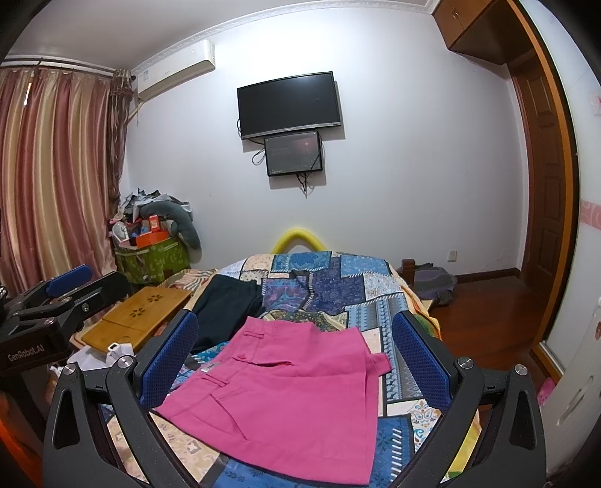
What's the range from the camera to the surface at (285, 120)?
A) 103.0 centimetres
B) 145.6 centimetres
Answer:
B) 145.6 centimetres
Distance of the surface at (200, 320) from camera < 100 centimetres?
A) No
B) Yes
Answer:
B) Yes
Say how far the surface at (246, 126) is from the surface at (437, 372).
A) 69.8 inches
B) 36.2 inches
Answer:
A) 69.8 inches
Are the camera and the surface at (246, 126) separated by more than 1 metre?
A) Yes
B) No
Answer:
A) Yes
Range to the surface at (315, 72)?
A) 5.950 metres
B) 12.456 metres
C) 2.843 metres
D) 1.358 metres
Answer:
D) 1.358 metres
